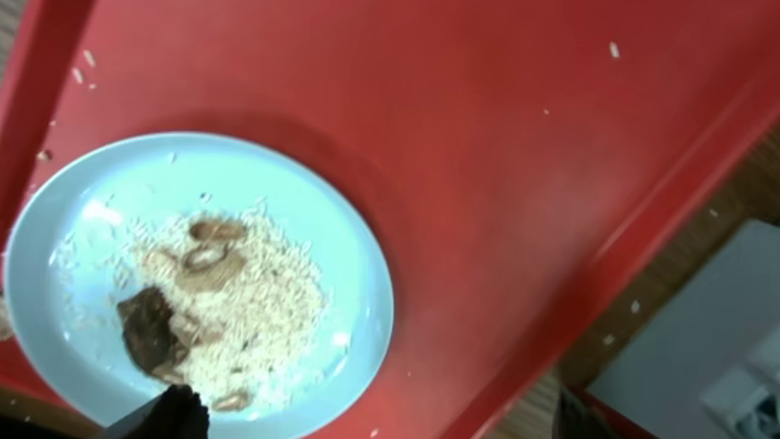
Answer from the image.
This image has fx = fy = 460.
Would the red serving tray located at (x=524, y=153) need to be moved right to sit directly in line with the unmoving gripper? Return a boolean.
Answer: false
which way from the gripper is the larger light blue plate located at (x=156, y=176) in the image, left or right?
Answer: left
